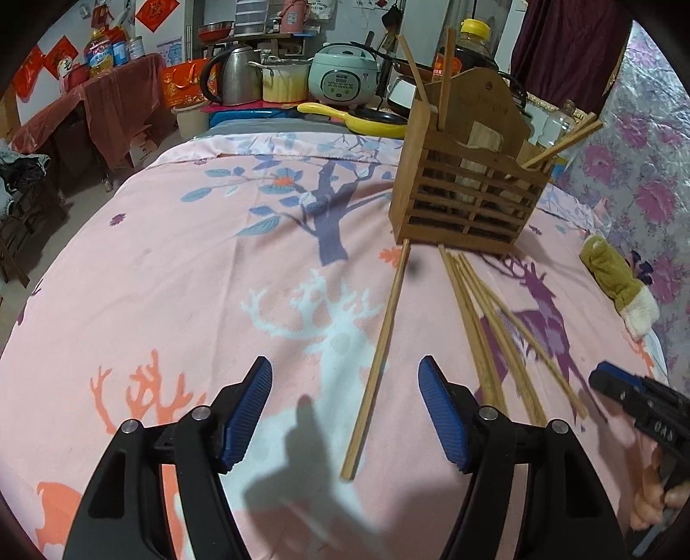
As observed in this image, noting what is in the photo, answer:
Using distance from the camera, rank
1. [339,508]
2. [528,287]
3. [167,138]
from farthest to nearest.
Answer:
[167,138]
[528,287]
[339,508]

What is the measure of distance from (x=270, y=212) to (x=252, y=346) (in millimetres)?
148

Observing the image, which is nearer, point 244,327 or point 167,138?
point 244,327

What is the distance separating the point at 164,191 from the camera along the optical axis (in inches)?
10.76

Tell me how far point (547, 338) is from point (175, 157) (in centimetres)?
59.0

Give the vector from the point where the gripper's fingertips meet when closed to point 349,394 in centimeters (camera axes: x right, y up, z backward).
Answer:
(0.2, -2.6, -2.1)

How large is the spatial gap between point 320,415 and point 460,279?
17.3cm

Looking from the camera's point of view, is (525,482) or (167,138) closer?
(525,482)

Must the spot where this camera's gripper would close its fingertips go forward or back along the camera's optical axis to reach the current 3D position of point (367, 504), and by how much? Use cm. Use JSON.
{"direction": "back", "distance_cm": 2.1}

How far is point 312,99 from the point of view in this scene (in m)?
0.694

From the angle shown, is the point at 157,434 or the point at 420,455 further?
the point at 420,455

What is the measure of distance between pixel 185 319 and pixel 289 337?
0.258 ft

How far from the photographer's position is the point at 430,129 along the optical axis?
17.3cm

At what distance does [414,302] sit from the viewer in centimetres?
20.8

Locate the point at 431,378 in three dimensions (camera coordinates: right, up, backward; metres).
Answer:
(0.035, -0.034, -0.100)

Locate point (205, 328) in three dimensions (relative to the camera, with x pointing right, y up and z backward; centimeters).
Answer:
(-9.7, -2.4, -16.3)

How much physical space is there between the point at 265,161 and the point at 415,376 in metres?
0.349

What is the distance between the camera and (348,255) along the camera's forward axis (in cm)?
23.1

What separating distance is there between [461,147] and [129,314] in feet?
0.986

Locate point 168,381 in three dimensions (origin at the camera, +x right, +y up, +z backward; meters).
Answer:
(-0.113, -0.056, -0.134)

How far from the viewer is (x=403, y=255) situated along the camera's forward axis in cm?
24.0

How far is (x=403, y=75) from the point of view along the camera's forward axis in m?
0.601

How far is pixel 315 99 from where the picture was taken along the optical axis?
0.683 meters

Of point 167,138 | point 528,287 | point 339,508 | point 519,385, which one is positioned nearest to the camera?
point 339,508

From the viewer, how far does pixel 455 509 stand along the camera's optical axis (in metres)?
0.108

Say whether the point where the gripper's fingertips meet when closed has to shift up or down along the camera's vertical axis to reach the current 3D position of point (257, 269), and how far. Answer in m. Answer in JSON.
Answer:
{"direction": "up", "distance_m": 0.054}

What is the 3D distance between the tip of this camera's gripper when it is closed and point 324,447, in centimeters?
5.2
